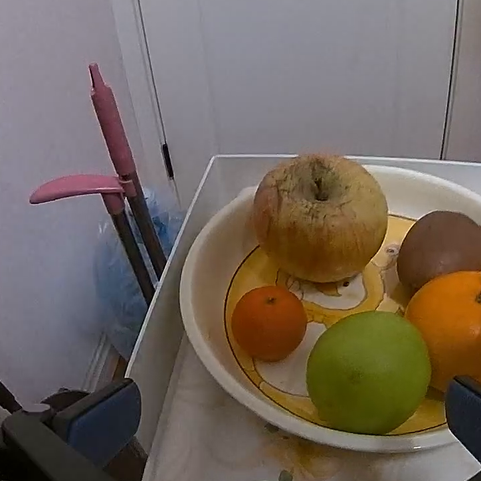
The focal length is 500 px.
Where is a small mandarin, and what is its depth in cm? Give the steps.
Location: (268, 323)
Edge pixels: (247, 355), (289, 292)
Size in pixels = sqrt((289 - 247)**2 + (355 - 292)**2) = 76 px
Actual size ~ 3.7 cm
Distance = focal length * actual size / size in pixels = 500 * 3.7 / 76 = 24.3 cm
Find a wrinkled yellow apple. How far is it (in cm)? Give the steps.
Location: (320, 215)
Edge pixels: (252, 210), (387, 227)
Size in pixels = sqrt((387 - 252)**2 + (227 - 210)**2) = 136 px
Actual size ~ 7.1 cm
Distance = focal length * actual size / size in pixels = 500 * 7.1 / 136 = 26.1 cm
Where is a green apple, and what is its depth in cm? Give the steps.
Location: (367, 371)
Edge pixels: (305, 372), (431, 372)
Size in pixels = 431 - 305 = 126 px
Actual size ~ 5.2 cm
Distance = focal length * actual size / size in pixels = 500 * 5.2 / 126 = 20.6 cm
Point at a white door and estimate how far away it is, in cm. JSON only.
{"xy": [300, 9], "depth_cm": 103.6}
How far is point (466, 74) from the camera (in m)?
1.104
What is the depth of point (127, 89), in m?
1.180
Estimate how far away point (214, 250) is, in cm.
27.6
